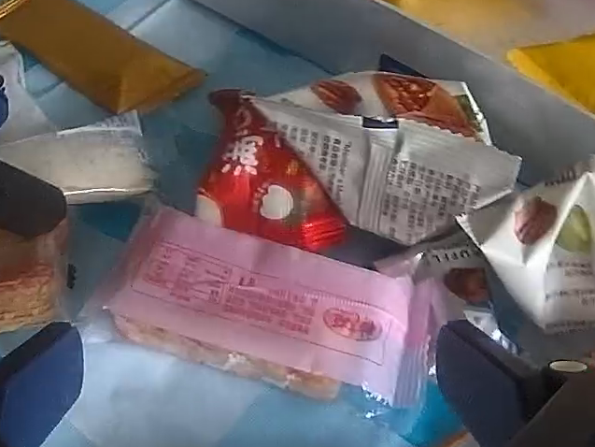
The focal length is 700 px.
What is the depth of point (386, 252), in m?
0.232
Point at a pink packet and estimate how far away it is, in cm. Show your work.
Position in the image: (265, 312)
Edge pixels: (252, 376), (288, 247)
Apparent span = √((288 − 252)² + (376 − 247)²) = 134 px
True span ≈ 3.7 cm
Depth = focal length × true span ÷ apparent span = 700 × 3.7 ÷ 134 = 19.3 cm
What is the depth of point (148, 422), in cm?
19.0
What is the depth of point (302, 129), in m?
0.204
